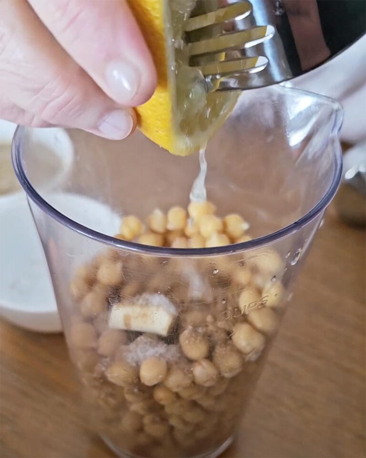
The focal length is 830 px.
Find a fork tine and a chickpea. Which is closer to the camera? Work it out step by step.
Fork tine: at (231, 40), depth ~ 23.7 cm
Chickpea: at (247, 339), depth ~ 26.1 cm
Compare the depths: 23.7 < 26.1
Answer: fork tine
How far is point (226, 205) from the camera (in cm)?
33.9
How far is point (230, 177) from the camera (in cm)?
33.0
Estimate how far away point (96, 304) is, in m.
0.260
